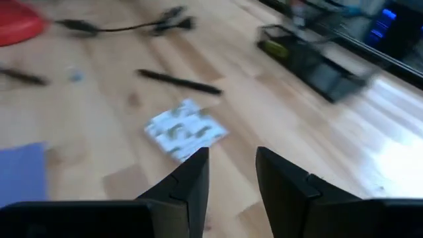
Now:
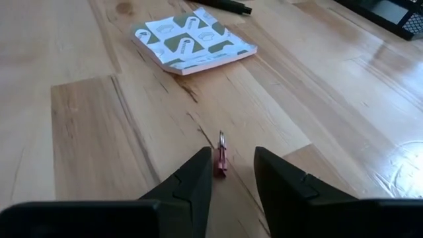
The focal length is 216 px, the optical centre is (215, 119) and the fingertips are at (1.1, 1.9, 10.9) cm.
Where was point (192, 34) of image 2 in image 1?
[183, 123]
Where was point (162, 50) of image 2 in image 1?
[166, 140]
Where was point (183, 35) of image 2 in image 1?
[177, 125]
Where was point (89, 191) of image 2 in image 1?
out of view
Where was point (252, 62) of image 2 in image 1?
[226, 140]
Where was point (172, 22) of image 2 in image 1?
[169, 115]
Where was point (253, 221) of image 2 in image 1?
out of view
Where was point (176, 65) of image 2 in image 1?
[176, 154]
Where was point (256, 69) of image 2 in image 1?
[228, 146]
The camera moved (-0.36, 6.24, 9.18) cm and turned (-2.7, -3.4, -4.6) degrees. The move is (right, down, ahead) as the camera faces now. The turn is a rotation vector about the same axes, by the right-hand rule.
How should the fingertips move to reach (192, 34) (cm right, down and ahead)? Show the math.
In image 1: (183, 123)
Lens distortion: small
With the camera's turn undone = (183, 123) rotated by (2.7, 3.4, 4.6) degrees = (196, 111)
Parallax in y = 111 − 34 = 77 px
Pixels from centre = 111 − 119 = -8 px
Depth = (focal length × move down − pixels from centre × move ahead) ÷ parallax = (216 × 6.24 − (-8) × 9.18) ÷ 77 = (1347.84 − (-73.44)) ÷ 77 = 1421.28 ÷ 77 = 18.5 cm
Right of the camera = (x − centre x) × depth ÷ focal length = (192 − 215) × 18.5 ÷ 216 = -2.0 cm
Down from the camera = (y − centre y) × depth ÷ focal length = (34 − 119) × 18.5 ÷ 216 = -7.3 cm
From the fingertips = (right, down, depth) − fingertips = (-2.0, -7.3, 18.5) − (1.1, 1.9, 10.9) = (-3.1, -9.2, 7.6) cm
Between the fingers? no
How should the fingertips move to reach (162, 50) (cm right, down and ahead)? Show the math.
In image 1: (166, 140)
Lens distortion: small
With the camera's turn undone = (166, 140) rotated by (2.7, 3.4, 4.6) degrees = (178, 126)
Parallax in y = 126 − 50 = 76 px
Pixels from centre = 126 − 119 = 7 px
Depth = (focal length × move down − pixels from centre × move ahead) ÷ parallax = (216 × 6.24 − 7 × 9.18) ÷ 76 = (1347.84 − 64.26) ÷ 76 = 1283.58 ÷ 76 = 16.9 cm
Right of the camera = (x − centre x) × depth ÷ focal length = (162 − 215) × 16.9 ÷ 216 = -4.1 cm
Down from the camera = (y − centre y) × depth ÷ focal length = (50 − 119) × 16.9 ÷ 216 = -5.4 cm
From the fingertips = (right, down, depth) − fingertips = (-4.1, -5.4, 16.9) − (1.1, 1.9, 10.9) = (-5.2, -7.3, 6.0) cm
Between the fingers? no
